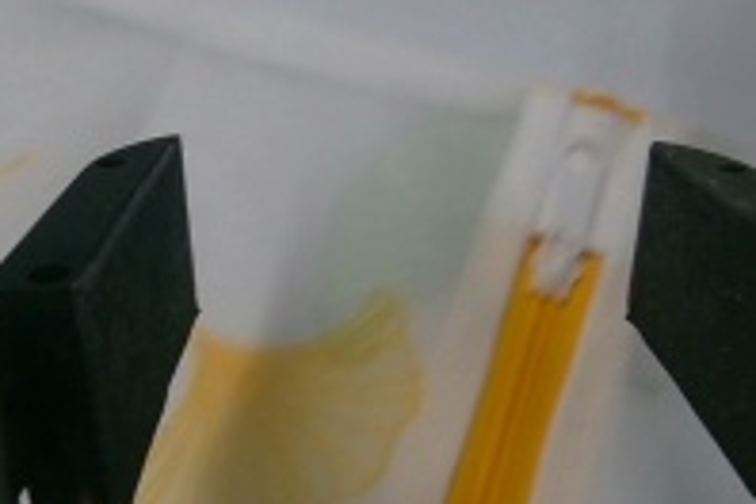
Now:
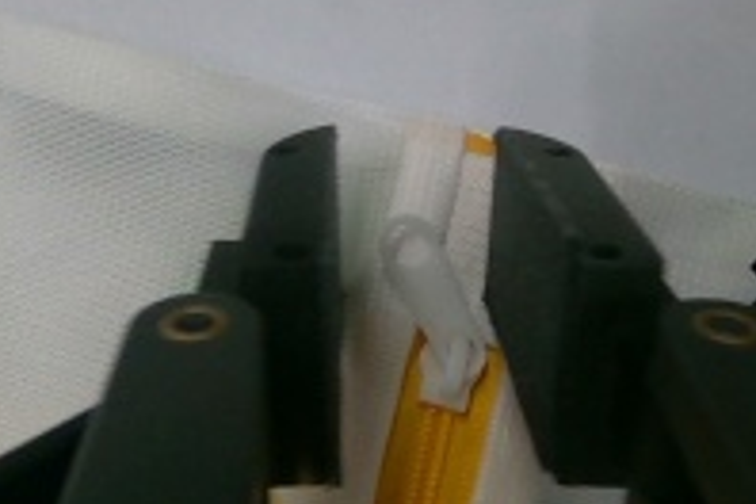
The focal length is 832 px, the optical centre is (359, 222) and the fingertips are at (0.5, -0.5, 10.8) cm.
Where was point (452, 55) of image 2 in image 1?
[557, 32]
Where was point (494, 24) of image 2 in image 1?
[591, 10]
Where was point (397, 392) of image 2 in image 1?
[511, 283]
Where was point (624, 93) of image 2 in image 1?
[696, 64]
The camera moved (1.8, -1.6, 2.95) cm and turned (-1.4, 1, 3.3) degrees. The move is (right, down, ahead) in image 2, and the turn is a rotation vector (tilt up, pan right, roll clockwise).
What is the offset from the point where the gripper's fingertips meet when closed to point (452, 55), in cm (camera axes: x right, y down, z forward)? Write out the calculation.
Same point in image 1: (557, 32)
Lens distortion: small
Without the rotation = (557, 32) rotated by (1.4, -1, -3.3) degrees = (531, 1)
Parallax in x = 531 - 452 = 79 px
Pixels from centre = 531 - 359 = 172 px
Depth = (focal length × move right - pixels from centre × move ahead) / parallax = (832 × 1.8 - 172 × 2.95) / 79 = (1497.6 - 507.4) / 79 = 990.2 / 79 = 12.5 cm
Right of the camera = (x - centre x) × depth / focal length = (452 - 359) × 12.5 / 832 = 1.4 cm
Down from the camera = (y - centre y) × depth / focal length = (55 - 222) × 12.5 / 832 = -2.5 cm
Offset = (right, down, depth) - fingertips = (1.4, -2.5, 12.5) - (0.5, -0.5, 10.8) = (0.9, -2.0, 1.7) cm
Between the fingers? no
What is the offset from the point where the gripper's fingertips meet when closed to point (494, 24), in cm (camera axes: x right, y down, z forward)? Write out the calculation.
Same point in image 1: (591, 10)
Lens distortion: small
Without the rotation = (591, 10) rotated by (1.4, -1, -3.3) degrees = (564, -23)
Parallax in x = 564 - 494 = 70 px
Pixels from centre = 564 - 359 = 205 px
Depth = (focal length × move right - pixels from centre × move ahead) / parallax = (832 × 1.8 - 205 × 2.95) / 70 = (1497.6 - 604.75) / 70 = 892.85 / 70 = 12.8 cm
Right of the camera = (x - centre x) × depth / focal length = (494 - 359) × 12.8 / 832 = 2.1 cm
Down from the camera = (y - centre y) × depth / focal length = (24 - 222) × 12.8 / 832 = -3.0 cm
Offset = (right, down, depth) - fingertips = (2.1, -3.0, 12.8) - (0.5, -0.5, 10.8) = (1.6, -2.5, 2.0) cm
Between the fingers? no
